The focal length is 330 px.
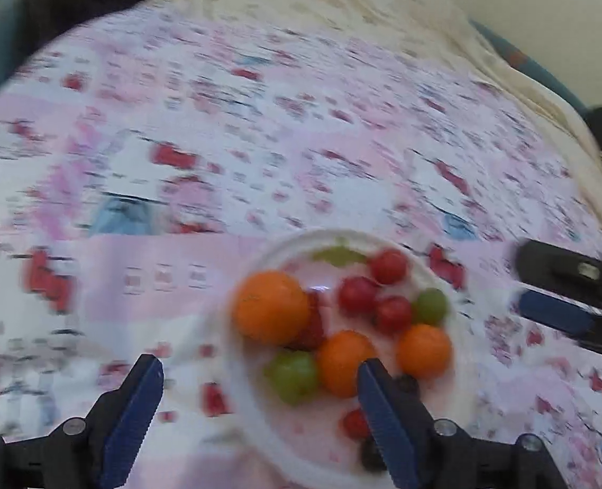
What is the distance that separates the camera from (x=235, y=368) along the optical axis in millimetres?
177

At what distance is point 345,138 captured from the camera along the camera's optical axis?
1.230ft

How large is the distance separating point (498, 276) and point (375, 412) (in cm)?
28.5

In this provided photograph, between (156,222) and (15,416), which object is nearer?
(15,416)

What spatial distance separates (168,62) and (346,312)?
39.1 cm

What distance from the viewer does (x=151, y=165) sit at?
0.26 meters

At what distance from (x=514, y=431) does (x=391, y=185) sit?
27.4cm

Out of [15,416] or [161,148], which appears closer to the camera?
[15,416]

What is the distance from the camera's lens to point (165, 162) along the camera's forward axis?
0.867ft

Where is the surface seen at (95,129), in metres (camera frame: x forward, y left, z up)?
(0.249, 0.188, 0.114)

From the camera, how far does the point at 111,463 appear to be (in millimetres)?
55

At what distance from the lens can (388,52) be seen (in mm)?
724

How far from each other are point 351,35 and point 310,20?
11.8 centimetres

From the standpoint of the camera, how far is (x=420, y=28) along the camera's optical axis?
99.4 centimetres

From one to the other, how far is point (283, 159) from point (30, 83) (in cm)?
28.6

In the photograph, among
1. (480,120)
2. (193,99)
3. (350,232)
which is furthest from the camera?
(480,120)

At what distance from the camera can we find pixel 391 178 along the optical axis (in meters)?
0.35

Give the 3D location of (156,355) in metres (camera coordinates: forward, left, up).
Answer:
(0.180, 0.089, -0.069)

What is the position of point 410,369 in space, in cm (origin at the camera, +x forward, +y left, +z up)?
(21.3, -8.1, -8.7)

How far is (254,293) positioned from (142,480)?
125mm

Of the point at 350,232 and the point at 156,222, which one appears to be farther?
the point at 350,232

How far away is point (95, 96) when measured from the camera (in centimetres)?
27.1

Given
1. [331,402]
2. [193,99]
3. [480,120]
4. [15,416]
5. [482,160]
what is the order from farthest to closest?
[480,120] > [482,160] > [193,99] > [331,402] > [15,416]
